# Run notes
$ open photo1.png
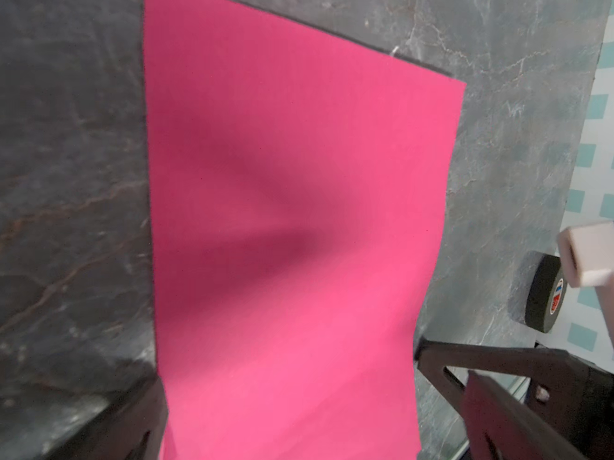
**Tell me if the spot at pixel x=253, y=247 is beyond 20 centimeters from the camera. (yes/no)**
no

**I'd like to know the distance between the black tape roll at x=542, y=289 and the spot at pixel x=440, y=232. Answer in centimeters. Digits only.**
25.4

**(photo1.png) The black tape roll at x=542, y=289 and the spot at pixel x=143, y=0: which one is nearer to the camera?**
spot at pixel x=143, y=0

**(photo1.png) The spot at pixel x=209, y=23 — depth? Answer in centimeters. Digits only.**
8.5

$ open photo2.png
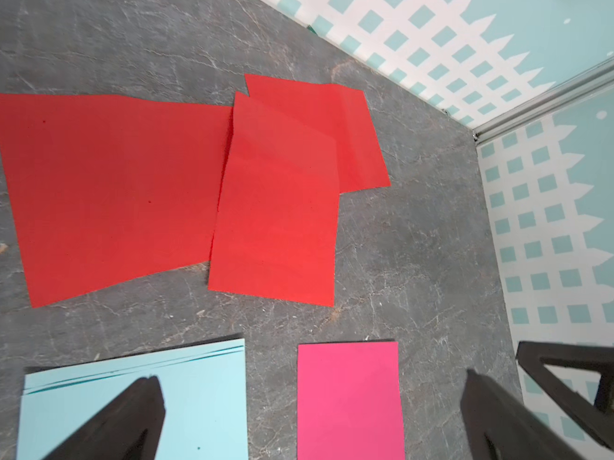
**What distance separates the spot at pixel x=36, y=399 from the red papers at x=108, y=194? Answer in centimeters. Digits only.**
13.9

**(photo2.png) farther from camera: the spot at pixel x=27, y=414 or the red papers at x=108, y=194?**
red papers at x=108, y=194

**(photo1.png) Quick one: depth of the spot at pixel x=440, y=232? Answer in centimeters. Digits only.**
19.2

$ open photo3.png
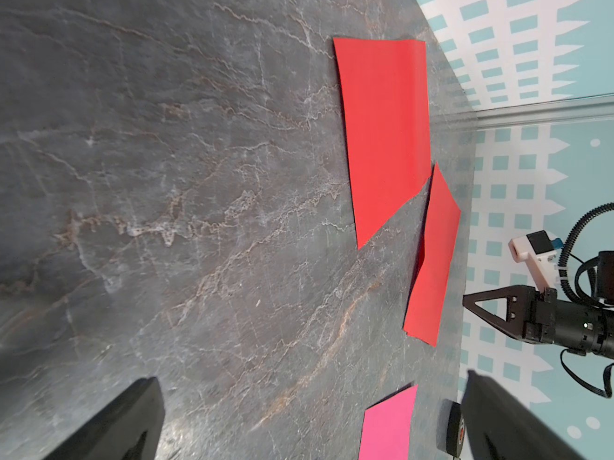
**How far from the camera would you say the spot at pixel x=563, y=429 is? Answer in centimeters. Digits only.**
61.7

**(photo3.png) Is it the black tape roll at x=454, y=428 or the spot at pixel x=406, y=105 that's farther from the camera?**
black tape roll at x=454, y=428

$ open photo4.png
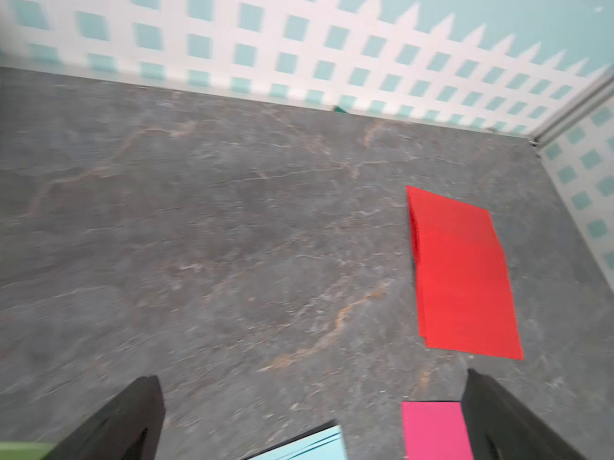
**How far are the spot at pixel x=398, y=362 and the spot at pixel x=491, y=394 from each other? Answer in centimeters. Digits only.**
28.9

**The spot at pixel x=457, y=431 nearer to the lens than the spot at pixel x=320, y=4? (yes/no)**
yes

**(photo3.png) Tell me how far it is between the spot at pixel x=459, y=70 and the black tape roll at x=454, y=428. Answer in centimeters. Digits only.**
61.3

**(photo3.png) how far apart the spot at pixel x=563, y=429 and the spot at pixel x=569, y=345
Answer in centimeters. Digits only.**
35.2

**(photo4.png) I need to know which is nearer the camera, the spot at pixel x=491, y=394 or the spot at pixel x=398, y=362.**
spot at pixel x=491, y=394

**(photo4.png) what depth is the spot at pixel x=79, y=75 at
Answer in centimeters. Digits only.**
40.2

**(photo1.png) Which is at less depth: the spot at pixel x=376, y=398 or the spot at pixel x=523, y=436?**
spot at pixel x=523, y=436

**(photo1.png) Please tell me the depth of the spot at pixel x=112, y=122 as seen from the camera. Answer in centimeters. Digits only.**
7.6

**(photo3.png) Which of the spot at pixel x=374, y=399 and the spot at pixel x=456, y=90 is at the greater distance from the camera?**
spot at pixel x=456, y=90

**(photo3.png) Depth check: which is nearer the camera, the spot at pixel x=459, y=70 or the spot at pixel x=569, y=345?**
spot at pixel x=569, y=345

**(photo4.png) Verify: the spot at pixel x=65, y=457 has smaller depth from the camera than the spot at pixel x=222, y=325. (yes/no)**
yes

